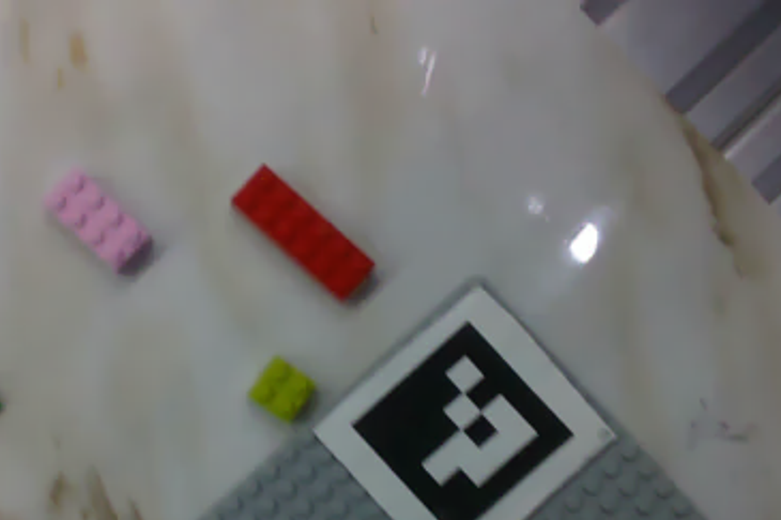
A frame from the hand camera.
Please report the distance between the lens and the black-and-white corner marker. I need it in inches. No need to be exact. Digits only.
12
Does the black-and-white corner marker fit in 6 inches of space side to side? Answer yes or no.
yes
